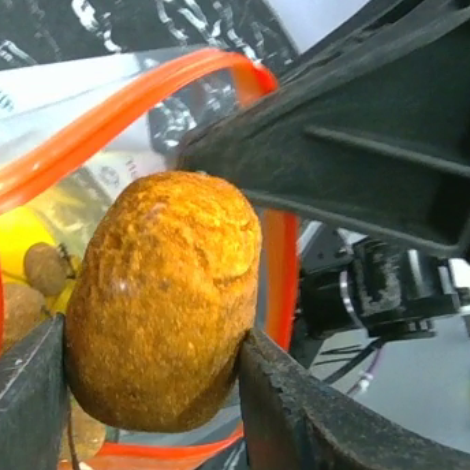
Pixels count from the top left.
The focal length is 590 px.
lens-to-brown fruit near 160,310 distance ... 126 millimeters
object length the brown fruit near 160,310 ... 61 millimeters
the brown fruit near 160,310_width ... 40 millimeters
